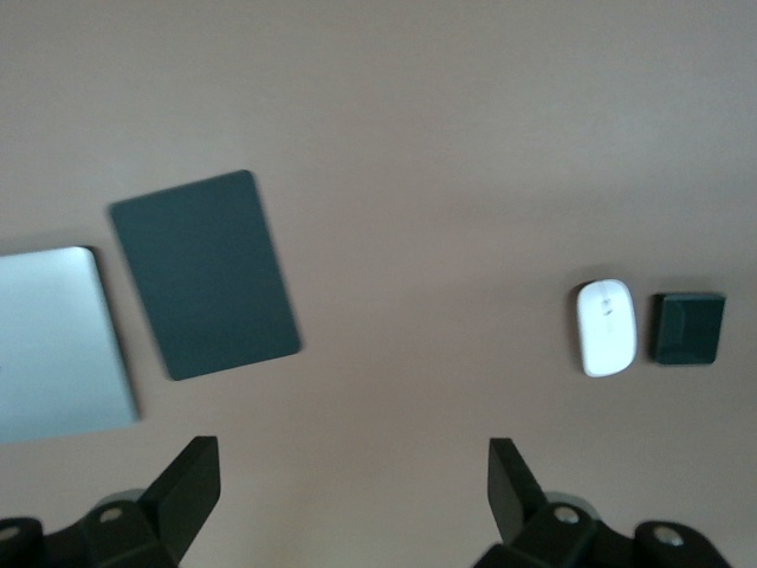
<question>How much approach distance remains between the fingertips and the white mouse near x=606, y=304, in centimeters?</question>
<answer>about 33.6 cm</answer>
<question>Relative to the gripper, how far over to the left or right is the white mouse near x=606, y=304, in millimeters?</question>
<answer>right by 254 mm</answer>
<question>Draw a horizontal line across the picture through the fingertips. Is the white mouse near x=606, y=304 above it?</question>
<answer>yes</answer>
